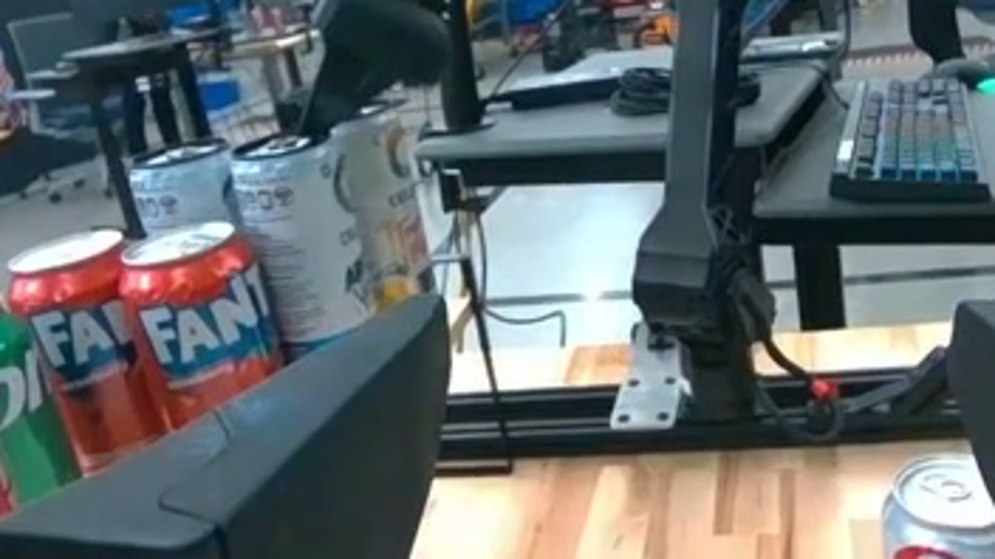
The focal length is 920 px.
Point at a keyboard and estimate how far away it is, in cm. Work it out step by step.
Location: (908, 151)
Edges: (840, 139), (976, 139)
Span in the image = 976 - 840 = 136 px
True span ≈ 14.9 cm
Depth = focal length · true span / span in the image = 920 · 14.9 / 136 = 100.8 cm
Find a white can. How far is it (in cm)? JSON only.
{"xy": [286, 167], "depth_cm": 48.4}
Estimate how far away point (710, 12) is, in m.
0.64
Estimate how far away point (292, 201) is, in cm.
48.7
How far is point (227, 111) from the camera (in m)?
4.68
